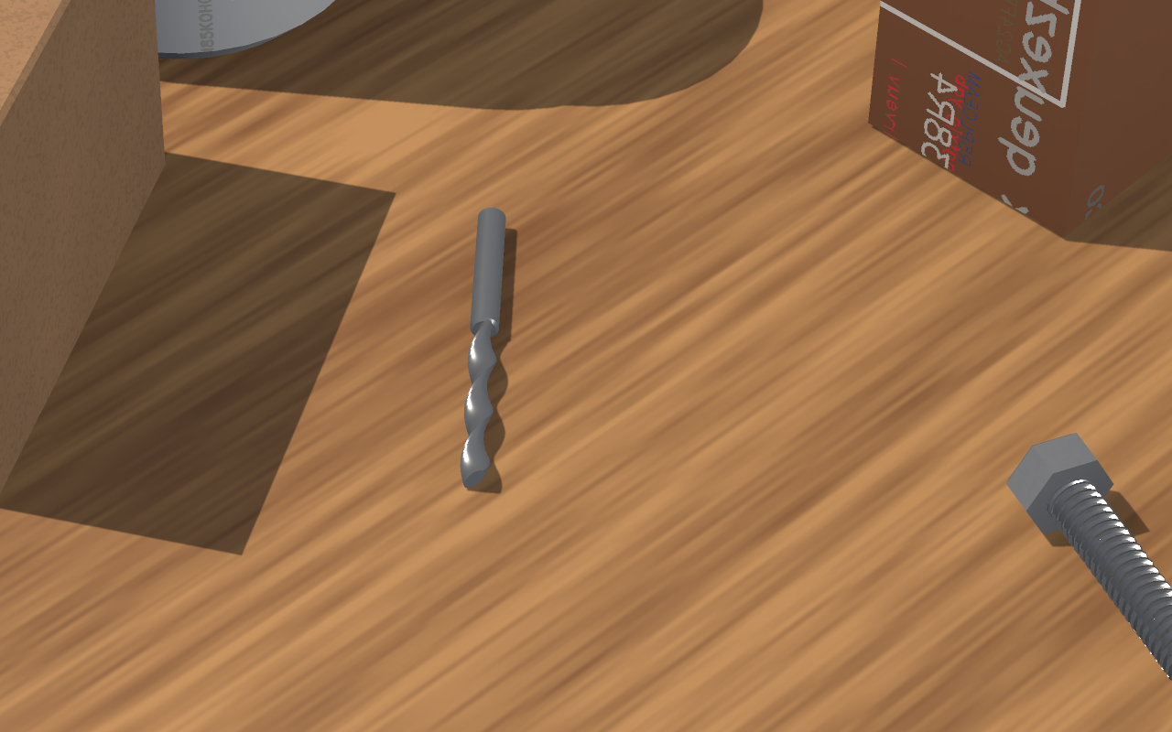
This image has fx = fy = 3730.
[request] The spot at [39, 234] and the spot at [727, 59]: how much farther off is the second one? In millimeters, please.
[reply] 83 mm
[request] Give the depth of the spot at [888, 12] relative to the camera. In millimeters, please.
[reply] 587 mm
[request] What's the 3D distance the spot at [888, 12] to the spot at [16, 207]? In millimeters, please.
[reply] 147 mm
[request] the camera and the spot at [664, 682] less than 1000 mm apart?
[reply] yes
